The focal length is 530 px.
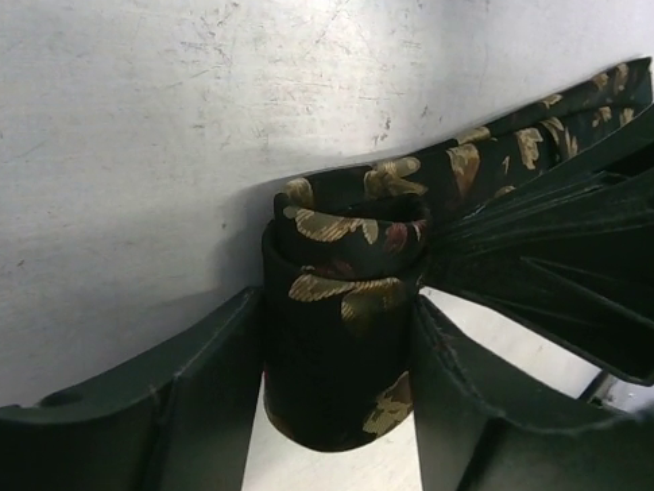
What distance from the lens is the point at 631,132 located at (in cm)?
14.4

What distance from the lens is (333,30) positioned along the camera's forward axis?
152 mm

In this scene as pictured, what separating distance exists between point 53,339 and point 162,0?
75 mm

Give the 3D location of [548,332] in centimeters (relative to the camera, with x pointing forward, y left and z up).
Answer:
(16.4, -7.0, -2.7)

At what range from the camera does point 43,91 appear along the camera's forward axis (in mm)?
100

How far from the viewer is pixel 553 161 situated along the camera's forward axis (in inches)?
10.49

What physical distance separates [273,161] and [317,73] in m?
0.029

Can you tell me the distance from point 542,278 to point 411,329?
0.177ft

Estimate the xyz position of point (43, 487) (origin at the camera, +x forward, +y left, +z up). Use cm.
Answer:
(5.3, 2.8, -2.4)

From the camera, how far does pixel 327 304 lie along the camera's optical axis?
0.406 ft

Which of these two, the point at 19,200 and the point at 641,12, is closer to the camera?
the point at 19,200

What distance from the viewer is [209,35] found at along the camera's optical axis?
0.123m

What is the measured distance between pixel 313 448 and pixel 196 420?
0.058 metres

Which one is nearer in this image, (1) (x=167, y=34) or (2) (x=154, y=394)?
(2) (x=154, y=394)

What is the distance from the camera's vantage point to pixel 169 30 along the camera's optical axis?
116 mm

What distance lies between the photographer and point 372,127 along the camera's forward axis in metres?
0.176

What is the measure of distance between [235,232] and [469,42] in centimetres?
13.1

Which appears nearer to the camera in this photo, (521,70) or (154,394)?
(154,394)

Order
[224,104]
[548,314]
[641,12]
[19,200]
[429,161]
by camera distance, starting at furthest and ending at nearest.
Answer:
[641,12] > [429,161] > [548,314] > [224,104] > [19,200]

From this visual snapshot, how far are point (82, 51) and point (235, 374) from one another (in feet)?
0.236

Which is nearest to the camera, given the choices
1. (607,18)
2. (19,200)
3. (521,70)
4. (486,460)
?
(486,460)

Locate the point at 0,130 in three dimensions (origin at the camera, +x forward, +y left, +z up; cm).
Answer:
(9.7, 5.8, 2.1)

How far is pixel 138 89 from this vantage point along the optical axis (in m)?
0.114
